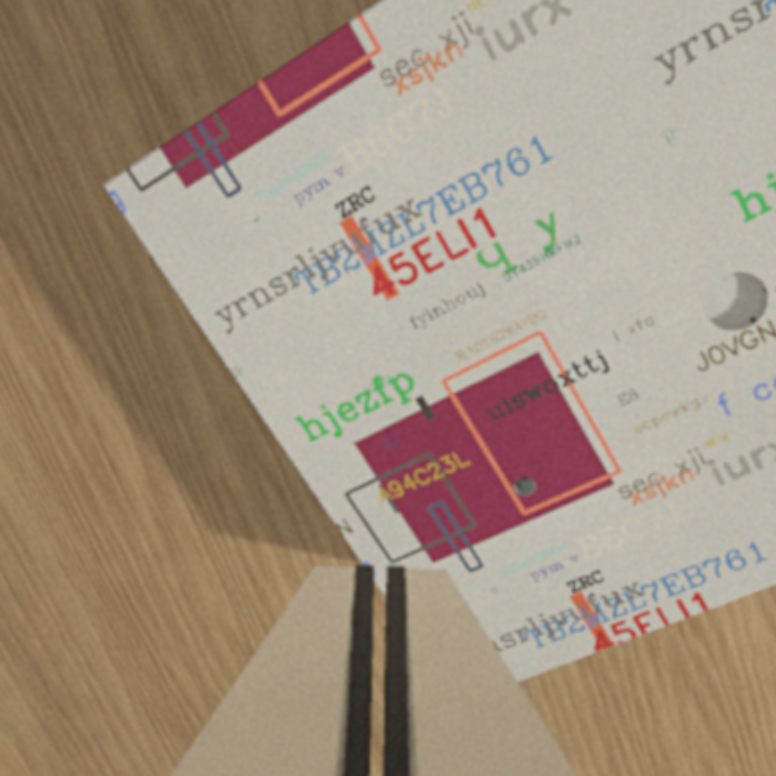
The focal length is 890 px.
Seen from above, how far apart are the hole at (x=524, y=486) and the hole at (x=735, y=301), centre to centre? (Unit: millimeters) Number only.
55
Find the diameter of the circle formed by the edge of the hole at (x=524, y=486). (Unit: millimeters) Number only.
4
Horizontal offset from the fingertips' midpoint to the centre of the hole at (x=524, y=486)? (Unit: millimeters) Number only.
42
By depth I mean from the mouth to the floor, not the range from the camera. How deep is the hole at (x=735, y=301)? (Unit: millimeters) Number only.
3
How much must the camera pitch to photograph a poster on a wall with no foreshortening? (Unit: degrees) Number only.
66
